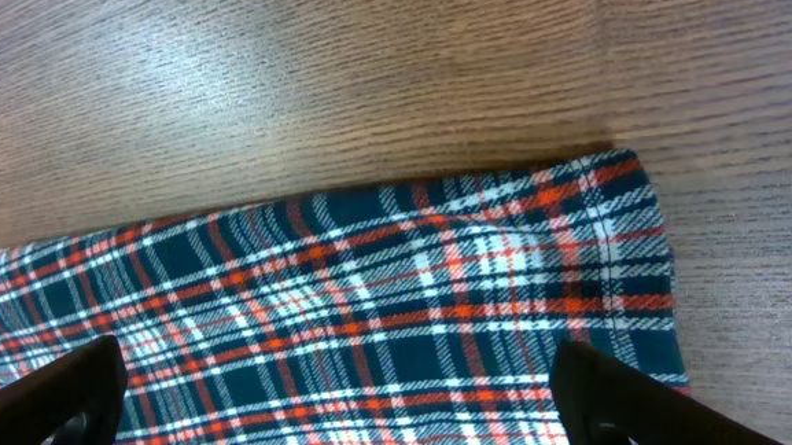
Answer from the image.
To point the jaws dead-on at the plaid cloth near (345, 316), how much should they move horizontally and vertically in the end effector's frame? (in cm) You'd move 0.2 cm left and 5.3 cm down.
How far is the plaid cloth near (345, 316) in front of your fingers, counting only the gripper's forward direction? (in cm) Roughly 7.8 cm ahead of the tips.
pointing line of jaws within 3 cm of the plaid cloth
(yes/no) No
